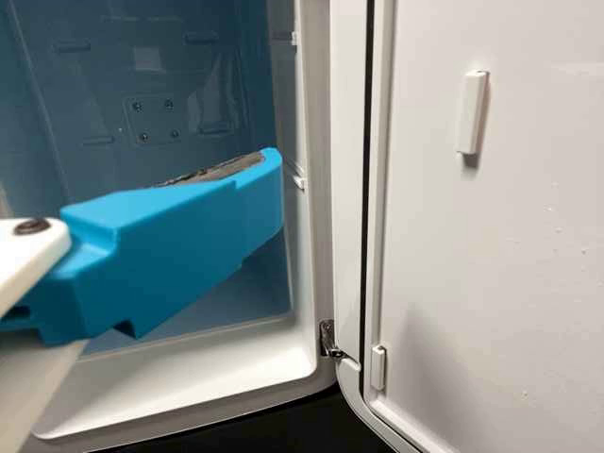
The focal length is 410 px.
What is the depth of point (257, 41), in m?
0.351
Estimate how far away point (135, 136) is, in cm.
41.8
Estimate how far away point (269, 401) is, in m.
0.335
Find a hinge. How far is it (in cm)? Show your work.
Pixel: (330, 349)
Opposite edges: (321, 321), (335, 357)
Span in the image = sqrt((335 - 321)**2 + (357 - 321)**2) = 39 px
True span ~ 2.9 cm
Distance from the camera = focal length * true span / span in the image = 410 * 2.9 / 39 = 30.5 cm
